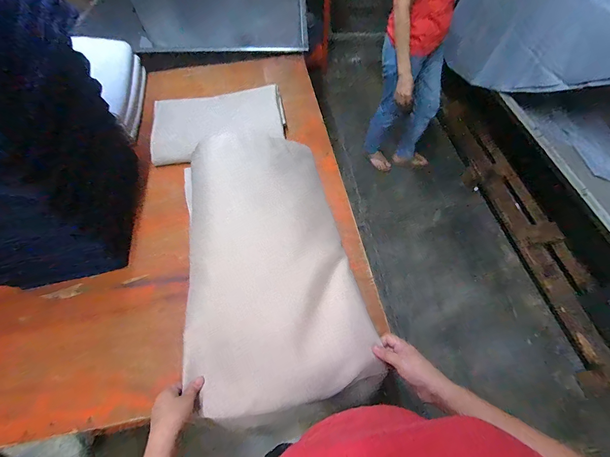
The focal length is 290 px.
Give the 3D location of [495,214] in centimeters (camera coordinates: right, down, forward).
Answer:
(114.8, -8.4, 173.0)

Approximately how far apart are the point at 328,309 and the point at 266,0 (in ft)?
6.24

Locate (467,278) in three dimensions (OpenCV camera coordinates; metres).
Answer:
(0.886, 0.275, 1.560)

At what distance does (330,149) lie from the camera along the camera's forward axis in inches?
33.84

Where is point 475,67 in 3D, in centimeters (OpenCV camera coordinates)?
(91.0, -86.4, 153.2)

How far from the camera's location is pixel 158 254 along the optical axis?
705mm

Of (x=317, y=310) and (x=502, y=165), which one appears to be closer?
(x=317, y=310)

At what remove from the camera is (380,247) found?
1.64 meters

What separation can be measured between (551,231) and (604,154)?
44.7cm

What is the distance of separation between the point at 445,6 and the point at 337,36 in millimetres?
1421

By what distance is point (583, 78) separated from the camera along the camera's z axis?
1042 mm

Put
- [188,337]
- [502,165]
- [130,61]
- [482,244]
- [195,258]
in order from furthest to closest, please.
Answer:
1. [502,165]
2. [482,244]
3. [130,61]
4. [195,258]
5. [188,337]

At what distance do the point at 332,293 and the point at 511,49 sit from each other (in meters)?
1.50

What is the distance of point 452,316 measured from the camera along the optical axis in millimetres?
1486

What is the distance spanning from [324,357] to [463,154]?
1.81 meters

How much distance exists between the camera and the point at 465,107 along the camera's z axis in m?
1.82

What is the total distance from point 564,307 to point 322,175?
1.41 meters

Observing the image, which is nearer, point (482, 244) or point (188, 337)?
point (188, 337)

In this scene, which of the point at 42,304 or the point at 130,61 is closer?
the point at 42,304

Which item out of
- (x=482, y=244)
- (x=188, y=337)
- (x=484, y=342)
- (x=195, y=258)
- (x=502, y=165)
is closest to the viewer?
(x=188, y=337)

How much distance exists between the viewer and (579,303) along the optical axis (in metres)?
1.35

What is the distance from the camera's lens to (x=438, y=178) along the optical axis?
1.82 meters

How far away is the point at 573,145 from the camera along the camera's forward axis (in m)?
1.27
